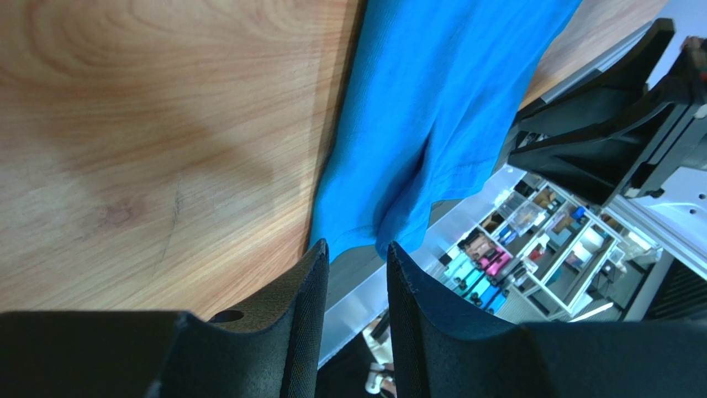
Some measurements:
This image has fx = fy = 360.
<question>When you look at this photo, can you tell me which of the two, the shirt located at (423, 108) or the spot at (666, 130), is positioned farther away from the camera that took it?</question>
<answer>The spot at (666, 130) lies farther out.</answer>
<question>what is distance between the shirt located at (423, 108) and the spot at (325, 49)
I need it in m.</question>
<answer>Roughly 0.066 meters.</answer>
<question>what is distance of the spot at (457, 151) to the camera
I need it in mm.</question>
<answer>Around 240 millimeters.</answer>
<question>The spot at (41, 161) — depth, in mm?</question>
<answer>72 millimeters, roughly.</answer>
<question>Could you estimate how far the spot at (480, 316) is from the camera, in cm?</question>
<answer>The spot at (480, 316) sits about 7.6 centimeters away.</answer>
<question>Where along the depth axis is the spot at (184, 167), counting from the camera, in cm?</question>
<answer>10.1 centimeters, roughly.</answer>
